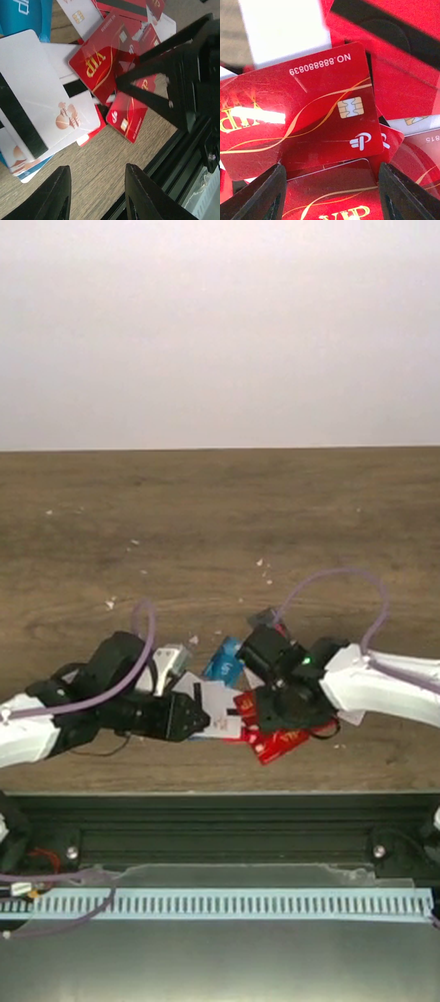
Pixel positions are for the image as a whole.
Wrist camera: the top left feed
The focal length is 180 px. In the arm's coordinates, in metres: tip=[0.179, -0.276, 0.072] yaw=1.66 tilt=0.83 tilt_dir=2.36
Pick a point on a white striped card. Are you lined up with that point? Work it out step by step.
White striped card: at (29, 103)
Going straight down, the gripper lands at: (47, 158)
Gap right in the image ≈ -0.013 m
Gap up in the image ≈ 0.042 m
Image right, in the arm's axes = (cos(yaw), sin(yaw)) = (cos(1.66), sin(1.66)) = (-0.089, 0.996)
Image up, in the arm's axes = (-sin(yaw), cos(yaw)) = (-0.996, -0.089)
Move = gap right × image right + gap up × image up = -0.013 × (-0.089, 0.996) + 0.042 × (-0.996, -0.089) = (-0.041, -0.017) m
Target = tip + move = (0.179, -0.276) + (-0.041, -0.017) = (0.138, -0.293) m
Distance to move = √((-0.041)² + (-0.017)²) = 0.044 m
Lined up (within 0.02 m)? 0.044 ≥ 0.02, so no
